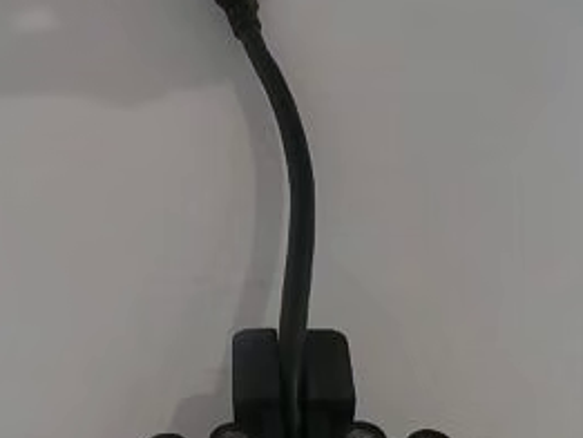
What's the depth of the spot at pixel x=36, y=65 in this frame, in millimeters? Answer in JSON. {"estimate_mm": 234}
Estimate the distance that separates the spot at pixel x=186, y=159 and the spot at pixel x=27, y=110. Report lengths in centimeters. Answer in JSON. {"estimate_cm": 4.5}
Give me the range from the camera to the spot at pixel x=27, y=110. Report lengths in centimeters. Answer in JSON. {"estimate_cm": 22.8}
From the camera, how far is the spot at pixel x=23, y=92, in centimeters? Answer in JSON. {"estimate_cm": 23.0}
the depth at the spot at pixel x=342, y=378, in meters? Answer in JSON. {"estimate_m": 0.160}
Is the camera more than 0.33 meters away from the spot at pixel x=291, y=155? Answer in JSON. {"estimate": false}
